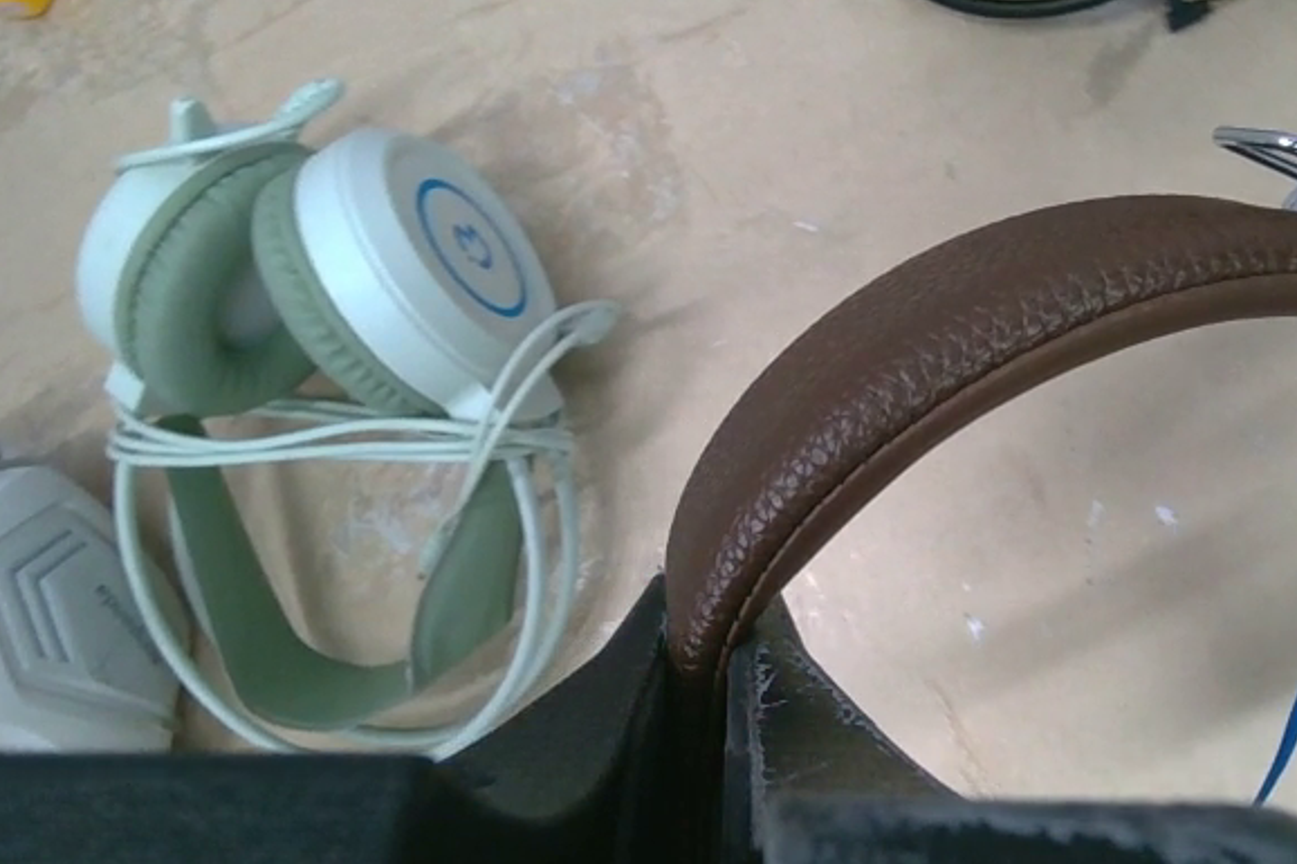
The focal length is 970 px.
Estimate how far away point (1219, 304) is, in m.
0.101
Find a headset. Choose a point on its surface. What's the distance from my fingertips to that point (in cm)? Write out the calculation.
Where the fingertips would meet: at (724, 596), depth ≈ 14.8 cm
Headset: at (288, 261), depth ≈ 27.5 cm
Forward = object depth − fingertip depth = 27.5 − 14.8 = 12.7 cm
Right of the fingertips ≈ -13.2 cm
Down from the fingertips ≈ -7.4 cm
Distance = √(forward² + right² + down²) = √(12.7² + (-13.2)² + (-7.4)²) = 19.8 cm
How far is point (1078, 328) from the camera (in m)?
0.099
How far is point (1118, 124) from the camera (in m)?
0.324
